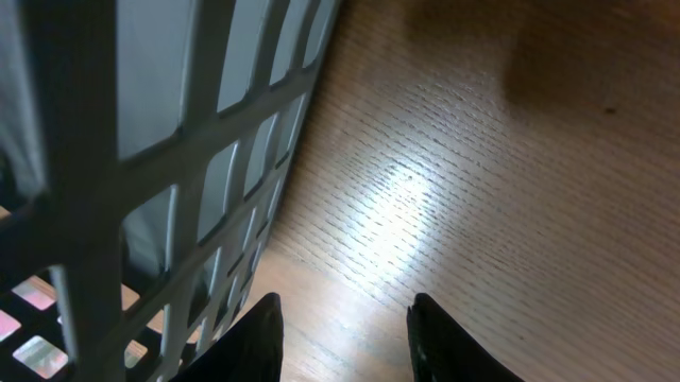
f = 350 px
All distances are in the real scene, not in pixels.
Straight-line distance, the spot at pixel (563, 139) to the spot at pixel (554, 277): 0.069 m.
The spot at pixel (503, 23) and the spot at pixel (396, 142) differ in depth, and the closer of them is the spot at pixel (503, 23).
The range from the camera to the spot at pixel (554, 277) is 0.165 m.
From the spot at pixel (503, 23) to the spot at pixel (580, 326) it is 0.150 m.
The distance of the spot at pixel (489, 91) from the spot at pixel (396, 142) is about 0.045 m.
The estimated depth of the spot at pixel (489, 91) from the camera is 0.139 m.
The z-distance from the camera to the spot at pixel (563, 139) is 0.137 m.
